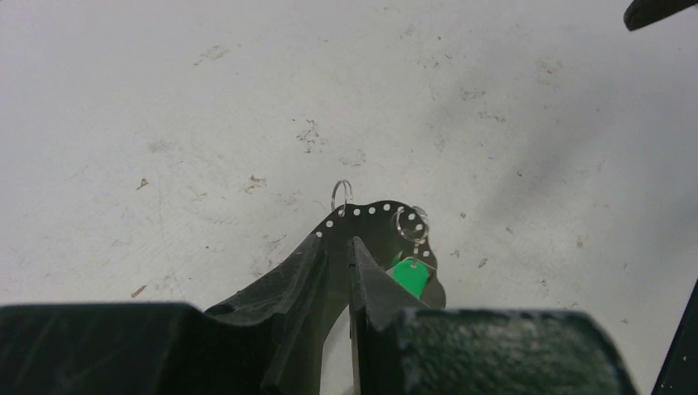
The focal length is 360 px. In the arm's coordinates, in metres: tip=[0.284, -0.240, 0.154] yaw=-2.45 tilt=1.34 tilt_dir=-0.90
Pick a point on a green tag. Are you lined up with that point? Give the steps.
Green tag: pixel (411, 271)
Where the gripper would land if lowered vertically: (322, 303)
Gap right in the picture ~ 0.052 m
Gap up in the picture ~ 0.008 m
Picture right, in the arm's axes = (cos(yaw), sin(yaw)) = (cos(-2.45), sin(-2.45)) = (-0.770, -0.638)
Picture up, in the arm's axes = (-sin(yaw), cos(yaw)) = (0.638, -0.770)
Move = gap right * picture right + gap up * picture up = 0.052 * (-0.770, -0.638) + 0.008 * (0.638, -0.770) = (-0.035, -0.039) m
Target = tip + move = (0.284, -0.240) + (-0.035, -0.039) = (0.249, -0.279) m
Distance to move = sqrt((-0.035)**2 + (-0.039)**2) = 0.052 m
Lined up (within 0.02 m)? 0.052 >= 0.02, so no
